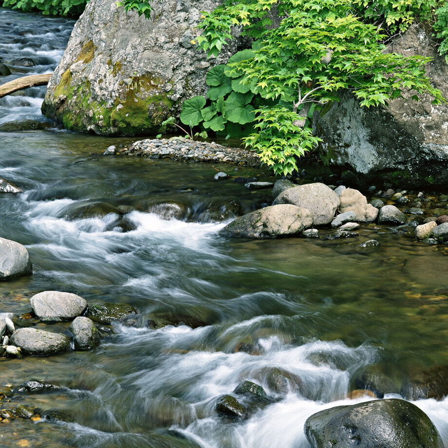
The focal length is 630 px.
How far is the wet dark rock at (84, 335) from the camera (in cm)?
495.3
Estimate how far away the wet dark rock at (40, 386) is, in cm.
422.7
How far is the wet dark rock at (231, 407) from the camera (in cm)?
431.6
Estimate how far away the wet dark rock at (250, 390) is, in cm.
453.9
